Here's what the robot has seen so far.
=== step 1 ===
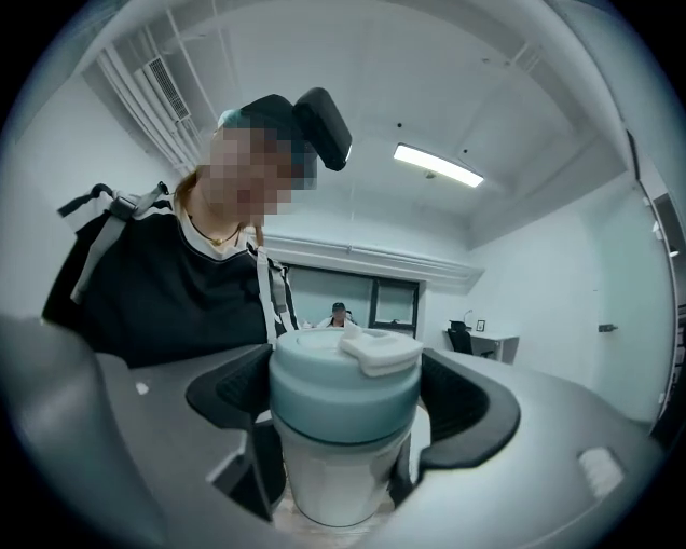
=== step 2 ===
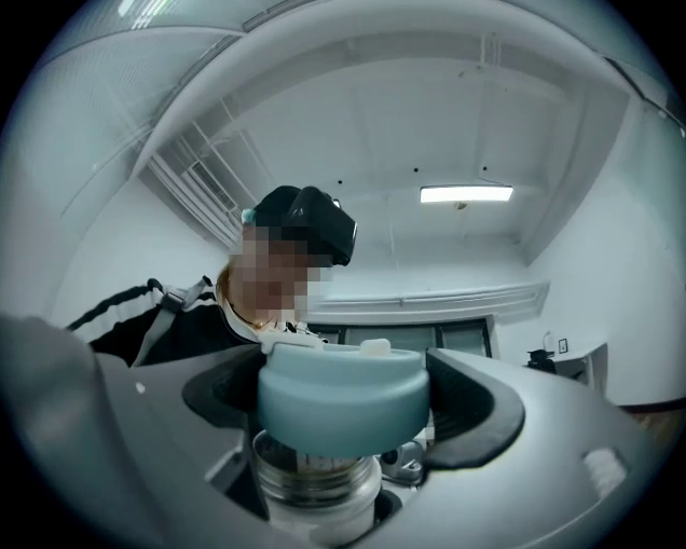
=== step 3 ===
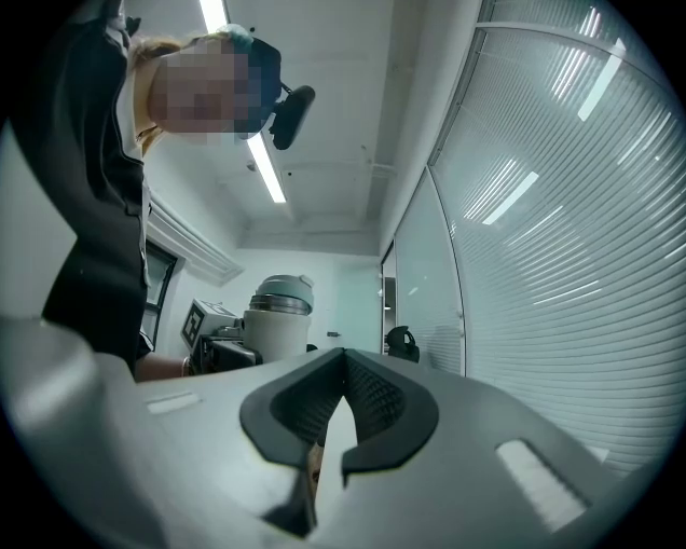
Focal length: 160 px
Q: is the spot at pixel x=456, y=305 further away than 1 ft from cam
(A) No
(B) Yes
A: B
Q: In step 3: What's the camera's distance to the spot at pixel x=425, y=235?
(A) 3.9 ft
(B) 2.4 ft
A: A
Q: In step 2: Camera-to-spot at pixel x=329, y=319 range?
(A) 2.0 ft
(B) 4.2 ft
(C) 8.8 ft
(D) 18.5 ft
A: C
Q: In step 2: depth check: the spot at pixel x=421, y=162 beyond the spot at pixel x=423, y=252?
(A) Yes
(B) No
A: B
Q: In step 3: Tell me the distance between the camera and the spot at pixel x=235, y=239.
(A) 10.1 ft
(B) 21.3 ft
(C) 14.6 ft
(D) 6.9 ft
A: A
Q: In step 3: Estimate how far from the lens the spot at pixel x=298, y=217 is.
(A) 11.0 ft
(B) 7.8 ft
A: A
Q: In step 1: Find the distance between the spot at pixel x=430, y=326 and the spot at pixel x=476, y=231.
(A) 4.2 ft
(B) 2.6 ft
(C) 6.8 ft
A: C
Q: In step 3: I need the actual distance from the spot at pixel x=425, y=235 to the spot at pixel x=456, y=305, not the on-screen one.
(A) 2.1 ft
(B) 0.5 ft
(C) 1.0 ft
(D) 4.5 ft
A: A
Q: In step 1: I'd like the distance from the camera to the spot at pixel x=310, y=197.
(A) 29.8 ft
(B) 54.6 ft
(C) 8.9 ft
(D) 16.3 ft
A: C
